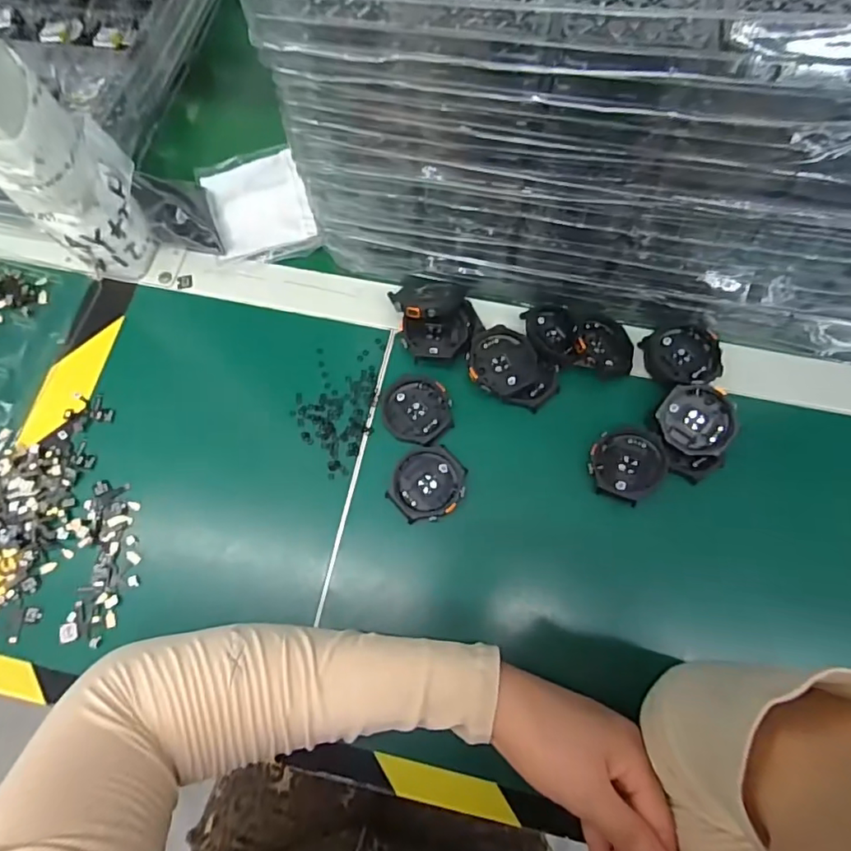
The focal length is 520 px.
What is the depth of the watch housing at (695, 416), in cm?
35.8
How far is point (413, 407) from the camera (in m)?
0.378
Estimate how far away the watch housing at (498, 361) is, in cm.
38.0
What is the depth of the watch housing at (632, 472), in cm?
36.2
